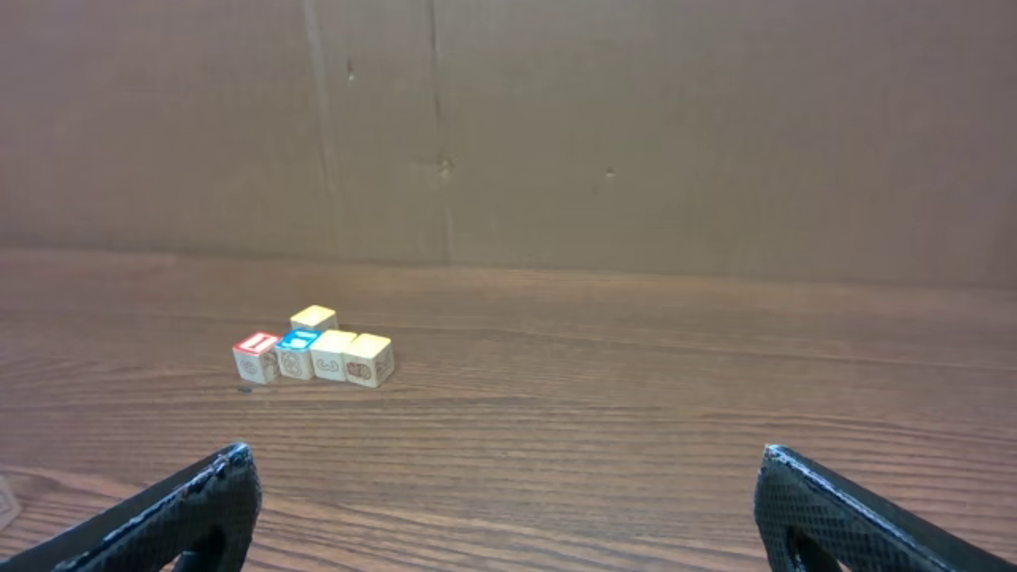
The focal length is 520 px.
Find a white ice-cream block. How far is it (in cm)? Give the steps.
Location: (369, 358)
Endpoints: (365, 333), (372, 387)
Span in the image = √((372 - 365)² + (387 - 333)²) = 54 px
Actual span ≈ 4.5 cm
Distance = focal length · actual span / span in the image = 520 · 4.5 / 54 = 43.3 cm
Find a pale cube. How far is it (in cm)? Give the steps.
Location: (315, 318)
Endpoints: (291, 318), (336, 318)
Span in the image = 336 - 291 = 45 px
Actual span ≈ 4.0 cm
Distance = focal length · actual span / span in the image = 520 · 4.0 / 45 = 46.2 cm
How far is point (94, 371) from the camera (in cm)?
45.7
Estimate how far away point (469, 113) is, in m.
0.575
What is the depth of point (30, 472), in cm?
34.7
